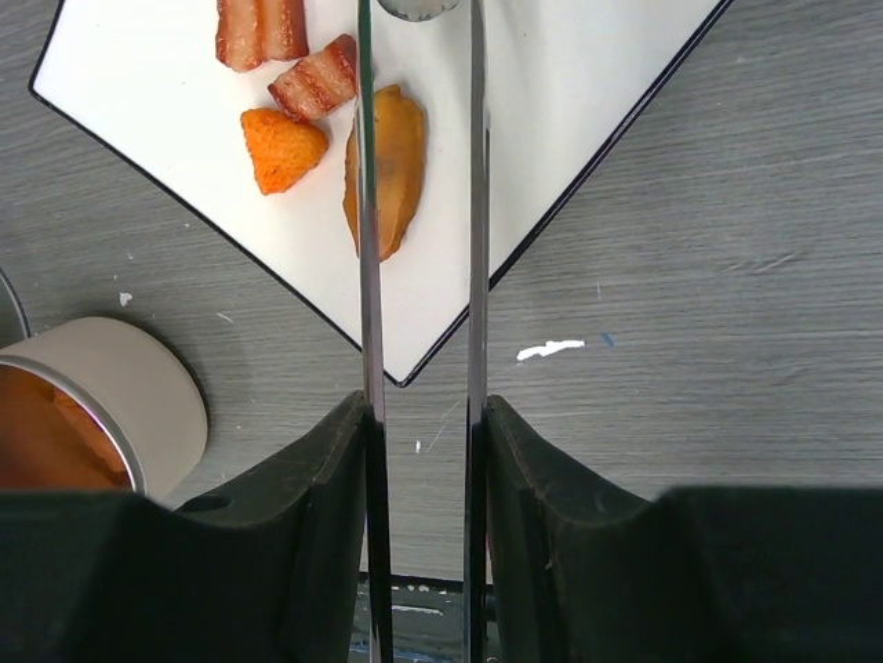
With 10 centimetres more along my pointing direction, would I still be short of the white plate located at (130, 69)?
Yep.
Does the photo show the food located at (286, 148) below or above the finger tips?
Above.
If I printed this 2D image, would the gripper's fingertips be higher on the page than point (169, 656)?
Yep.
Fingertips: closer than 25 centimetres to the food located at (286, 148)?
Yep.
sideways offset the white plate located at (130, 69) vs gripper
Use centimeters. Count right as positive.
-12.7
